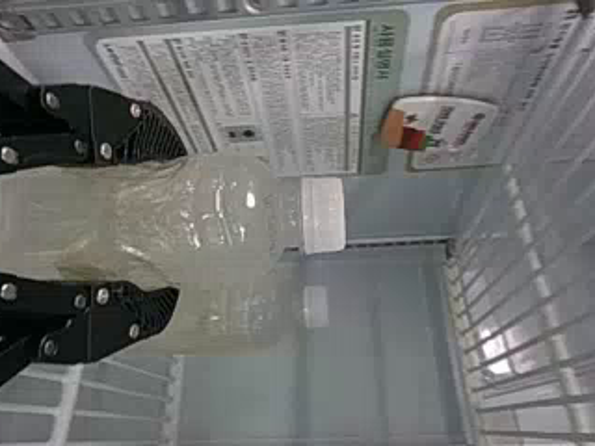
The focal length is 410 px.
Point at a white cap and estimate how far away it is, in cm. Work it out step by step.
Location: (322, 192)
Edge pixels: (320, 179), (325, 251)
Span in pixels = √((325 − 320)² + (251 − 179)²) = 72 px
Real span ≈ 2.9 cm
Distance = focal length × real span / span in pixels = 410 × 2.9 / 72 = 16.5 cm
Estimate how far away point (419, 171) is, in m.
0.310
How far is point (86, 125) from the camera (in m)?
0.127
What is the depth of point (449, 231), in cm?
40.5
